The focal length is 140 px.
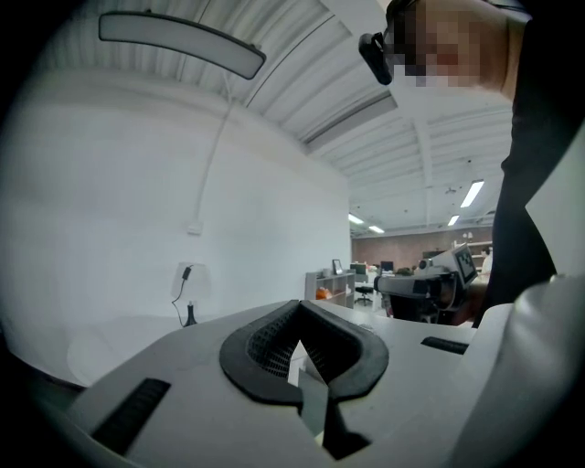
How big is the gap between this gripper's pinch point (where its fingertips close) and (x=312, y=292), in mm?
1334

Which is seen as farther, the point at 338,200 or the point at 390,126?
the point at 338,200

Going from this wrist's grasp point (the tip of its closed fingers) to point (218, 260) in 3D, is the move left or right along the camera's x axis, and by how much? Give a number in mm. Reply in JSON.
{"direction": "left", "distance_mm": 518}

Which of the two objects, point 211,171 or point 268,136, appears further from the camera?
point 268,136

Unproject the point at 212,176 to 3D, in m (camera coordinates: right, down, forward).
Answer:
(-0.589, -0.409, 0.864)

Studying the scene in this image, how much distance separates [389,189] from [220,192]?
2921 mm

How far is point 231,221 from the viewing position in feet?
3.08

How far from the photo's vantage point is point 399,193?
2420 millimetres

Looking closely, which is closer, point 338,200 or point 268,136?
point 268,136

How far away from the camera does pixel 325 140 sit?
4.545 feet

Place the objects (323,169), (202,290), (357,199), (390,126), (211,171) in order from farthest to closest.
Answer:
(357,199) > (323,169) > (390,126) > (211,171) > (202,290)

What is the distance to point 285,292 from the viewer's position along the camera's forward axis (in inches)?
46.75

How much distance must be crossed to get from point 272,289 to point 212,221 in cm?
70.9

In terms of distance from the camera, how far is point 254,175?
110.0 centimetres

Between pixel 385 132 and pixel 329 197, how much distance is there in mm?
1081

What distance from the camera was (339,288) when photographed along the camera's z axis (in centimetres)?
171.7

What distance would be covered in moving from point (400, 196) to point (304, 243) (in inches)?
104.75

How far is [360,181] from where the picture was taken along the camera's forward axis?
2322 millimetres

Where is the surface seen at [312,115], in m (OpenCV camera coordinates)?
(0.185, -1.266, 1.206)

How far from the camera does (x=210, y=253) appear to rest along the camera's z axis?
32.38 inches

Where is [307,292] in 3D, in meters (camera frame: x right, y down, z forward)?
(0.131, 0.598, 1.349)

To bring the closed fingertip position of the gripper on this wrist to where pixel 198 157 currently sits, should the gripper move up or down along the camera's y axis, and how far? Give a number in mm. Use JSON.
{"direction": "up", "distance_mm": 599}

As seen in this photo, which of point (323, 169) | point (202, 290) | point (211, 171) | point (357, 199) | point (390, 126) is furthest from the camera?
point (357, 199)

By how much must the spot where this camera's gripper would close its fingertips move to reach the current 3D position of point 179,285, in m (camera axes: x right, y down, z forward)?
(-0.549, 0.191, 0.406)

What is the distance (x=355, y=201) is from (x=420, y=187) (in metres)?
1.46

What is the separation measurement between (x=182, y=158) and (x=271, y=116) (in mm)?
1039

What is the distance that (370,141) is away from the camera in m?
1.40
